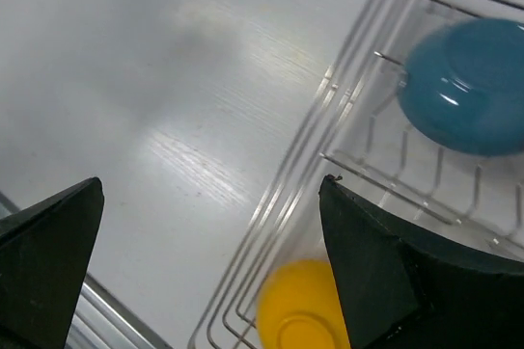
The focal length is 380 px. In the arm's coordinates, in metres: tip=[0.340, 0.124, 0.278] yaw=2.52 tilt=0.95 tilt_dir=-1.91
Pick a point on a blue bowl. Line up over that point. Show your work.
Blue bowl: at (460, 94)
Going straight down, the gripper lands at: (313, 164)
Gap right in the image ≈ 0.116 m
Gap up in the image ≈ 0.052 m
Image right, in the arm's axes = (cos(yaw), sin(yaw)) = (cos(2.52), sin(2.52)) = (-0.813, 0.582)
Image up, in the arm's axes = (-sin(yaw), cos(yaw)) = (-0.582, -0.813)
Move = gap right × image right + gap up × image up = 0.116 × (-0.813, 0.582) + 0.052 × (-0.582, -0.813) = (-0.125, 0.025) m
New position = tip + move = (0.340, 0.124) + (-0.125, 0.025) = (0.215, 0.149) m
Distance to move = √((-0.125)² + 0.025²) = 0.127 m
Lined up to begin with (within 0.02 m)? 0.127 ≥ 0.02, so no
